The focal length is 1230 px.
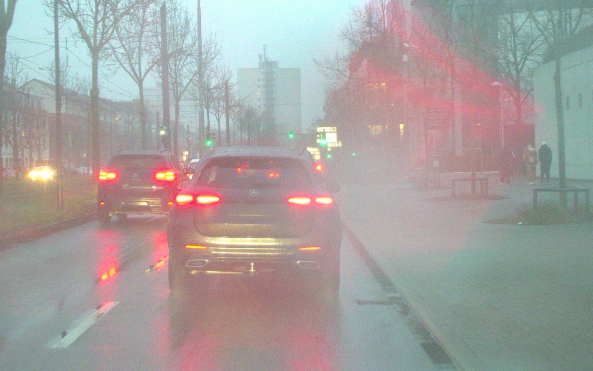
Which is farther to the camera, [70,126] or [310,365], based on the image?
[70,126]

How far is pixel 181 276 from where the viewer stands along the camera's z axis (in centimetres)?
1236

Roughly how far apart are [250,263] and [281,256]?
319mm

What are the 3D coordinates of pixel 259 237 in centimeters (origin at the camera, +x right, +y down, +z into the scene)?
(-37, 52, 1238)

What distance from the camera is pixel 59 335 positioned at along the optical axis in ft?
34.4

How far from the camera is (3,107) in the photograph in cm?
2538

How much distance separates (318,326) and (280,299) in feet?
1.53

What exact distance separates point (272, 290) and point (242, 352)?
0.68 meters

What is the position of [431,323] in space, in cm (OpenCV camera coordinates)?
(122, 124, 1117)

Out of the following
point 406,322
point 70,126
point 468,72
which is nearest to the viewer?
point 406,322

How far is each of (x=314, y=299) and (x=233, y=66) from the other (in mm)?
2449

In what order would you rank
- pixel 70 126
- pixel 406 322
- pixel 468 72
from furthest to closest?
pixel 468 72 > pixel 70 126 > pixel 406 322

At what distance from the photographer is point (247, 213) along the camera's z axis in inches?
488

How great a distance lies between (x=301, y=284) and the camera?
12358mm

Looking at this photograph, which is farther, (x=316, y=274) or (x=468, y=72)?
(x=468, y=72)

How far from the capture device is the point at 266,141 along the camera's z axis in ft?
40.8

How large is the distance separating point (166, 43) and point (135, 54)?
2.38 m

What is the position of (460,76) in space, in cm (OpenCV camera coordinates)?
(511, -337, 3832)

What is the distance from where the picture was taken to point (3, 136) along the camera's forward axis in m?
25.4

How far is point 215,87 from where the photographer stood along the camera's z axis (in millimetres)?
12308

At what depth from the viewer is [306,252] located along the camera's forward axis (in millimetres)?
12331

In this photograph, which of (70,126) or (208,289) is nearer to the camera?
(208,289)

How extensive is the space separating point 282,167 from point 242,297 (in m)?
1.35
